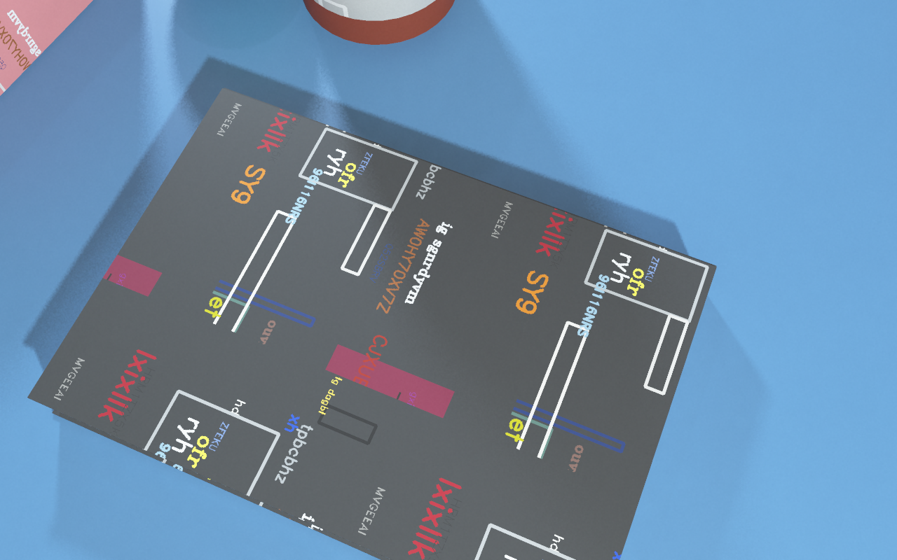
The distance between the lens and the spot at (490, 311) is 29.7 cm.
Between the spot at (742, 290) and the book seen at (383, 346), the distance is 13.3 cm.
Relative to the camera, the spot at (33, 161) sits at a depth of 34.5 cm.
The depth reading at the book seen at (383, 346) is 29.2 cm.
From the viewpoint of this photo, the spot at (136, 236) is 30.9 cm away.
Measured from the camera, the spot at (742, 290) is 32.1 cm away.
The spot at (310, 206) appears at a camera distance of 31.3 cm.
